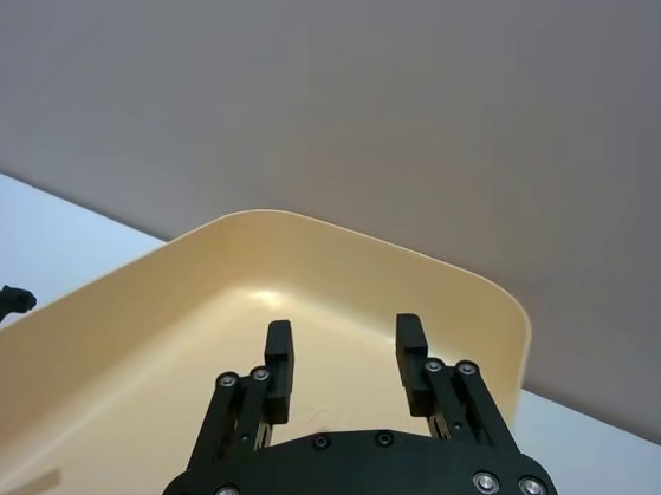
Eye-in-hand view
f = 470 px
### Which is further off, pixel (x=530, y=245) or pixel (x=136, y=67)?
pixel (x=136, y=67)

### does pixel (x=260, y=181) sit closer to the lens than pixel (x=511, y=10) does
no

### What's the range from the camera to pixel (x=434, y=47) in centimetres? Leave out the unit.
29.0

